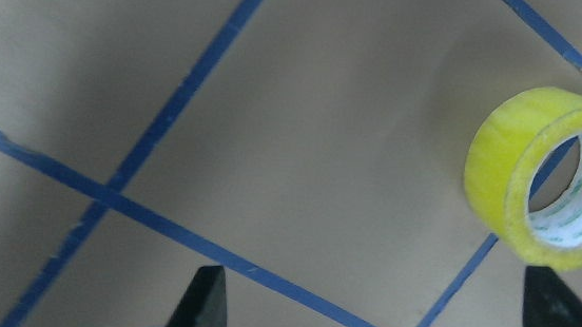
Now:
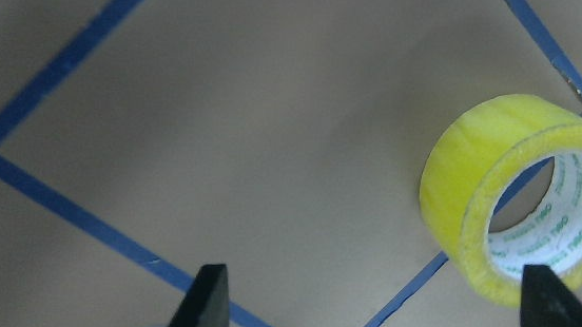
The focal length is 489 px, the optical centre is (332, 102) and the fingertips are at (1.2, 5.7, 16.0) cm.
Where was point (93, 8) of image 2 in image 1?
[183, 71]
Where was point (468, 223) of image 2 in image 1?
[510, 203]
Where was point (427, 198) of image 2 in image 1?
[471, 188]
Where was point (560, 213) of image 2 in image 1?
out of view
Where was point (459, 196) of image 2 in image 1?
[498, 182]
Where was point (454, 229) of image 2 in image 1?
[499, 210]
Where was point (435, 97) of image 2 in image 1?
[466, 100]
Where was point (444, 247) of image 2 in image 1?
[492, 229]
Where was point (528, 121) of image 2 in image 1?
[549, 110]
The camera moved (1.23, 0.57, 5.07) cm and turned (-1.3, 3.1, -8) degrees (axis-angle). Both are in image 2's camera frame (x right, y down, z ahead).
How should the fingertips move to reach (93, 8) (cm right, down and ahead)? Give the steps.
In image 1: (183, 71)
Lens distortion: small
Corrected for the turn = (183, 71) rotated by (1.3, -3.1, 8) degrees = (160, 36)
Parallax in x = 160 - 93 = 67 px
Pixels from centre = 160 - 332 = -172 px
Depth = (focal length · move right - pixels from centre · move ahead) / parallax = (489 · 1.23 - (-172) · 5.07) / 67 = (601.47 - (-872.04)) / 67 = 1473.51 / 67 = 22.0 cm
Right of the camera = (x - centre x) · depth / focal length = (93 - 332) · 22.0 / 489 = -10.8 cm
Down from the camera = (y - centre y) · depth / focal length = (8 - 102) · 22.0 / 489 = -4.2 cm
Offset = (right, down, depth) - fingertips = (-10.8, -4.2, 22.0) - (1.2, 5.7, 16.0) = (-12.0, -9.9, 6.0) cm
Would the fingertips close on that exact spot? no
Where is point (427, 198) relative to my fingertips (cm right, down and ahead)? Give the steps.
In image 1: (471, 188)
Lens distortion: small
Corrected for the turn = (471, 188) rotated by (1.3, -3.1, 8) degrees = (430, 192)
Parallax in y = 192 - 198 = -6 px, too small to triangulate
Depth by eye ≈ 27.7 cm
Right of the camera = (x - centre x) · depth / focal length = (427 - 332) · 27.7 / 489 = 5.4 cm
Down from the camera = (y - centre y) · depth / focal length = (198 - 102) · 27.7 / 489 = 5.4 cm
Offset = (right, down, depth) - fingertips = (5.4, 5.4, 27.7) - (1.2, 5.7, 16.0) = (4.2, -0.3, 11.7) cm
Would the fingertips close on that exact spot? no
